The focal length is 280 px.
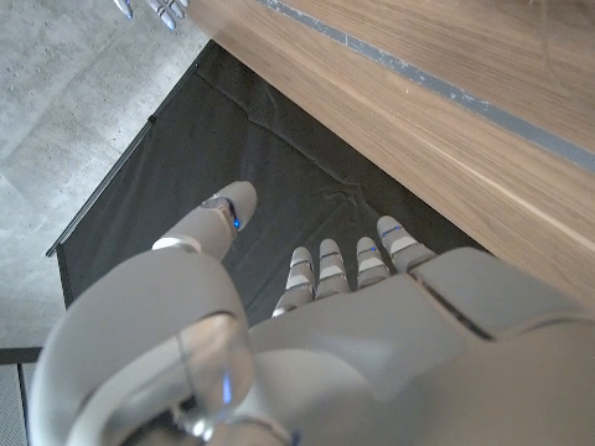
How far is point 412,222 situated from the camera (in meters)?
0.519

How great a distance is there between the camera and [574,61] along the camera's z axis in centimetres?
19.0

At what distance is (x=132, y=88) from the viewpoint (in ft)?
3.066

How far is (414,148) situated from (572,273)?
235 mm

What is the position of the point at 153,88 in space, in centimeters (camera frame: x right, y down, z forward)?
(-51.4, -43.8, 97.4)

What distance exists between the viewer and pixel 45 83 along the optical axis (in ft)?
2.594

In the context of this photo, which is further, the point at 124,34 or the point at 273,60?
the point at 124,34

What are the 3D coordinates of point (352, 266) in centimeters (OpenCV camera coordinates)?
(10.1, 7.6, 51.3)

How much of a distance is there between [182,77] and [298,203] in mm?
722

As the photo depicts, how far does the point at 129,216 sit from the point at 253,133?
1.522 feet

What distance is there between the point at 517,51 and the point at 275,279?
459 millimetres

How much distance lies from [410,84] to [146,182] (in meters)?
0.814

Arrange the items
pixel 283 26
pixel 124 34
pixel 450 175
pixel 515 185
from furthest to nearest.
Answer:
pixel 124 34 → pixel 283 26 → pixel 450 175 → pixel 515 185

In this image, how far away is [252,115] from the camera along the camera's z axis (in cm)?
76.6

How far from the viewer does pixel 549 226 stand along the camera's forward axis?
1.033 ft

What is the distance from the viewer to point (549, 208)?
29.7 centimetres

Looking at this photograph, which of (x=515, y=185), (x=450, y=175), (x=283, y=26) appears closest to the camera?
(x=515, y=185)

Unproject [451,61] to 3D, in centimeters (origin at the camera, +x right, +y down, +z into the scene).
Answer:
(14.2, -13.7, 26.4)

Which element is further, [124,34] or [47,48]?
[124,34]

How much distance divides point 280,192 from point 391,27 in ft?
1.264

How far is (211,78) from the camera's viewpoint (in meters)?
0.913

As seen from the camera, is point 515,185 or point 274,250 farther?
point 274,250

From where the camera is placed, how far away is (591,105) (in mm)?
201
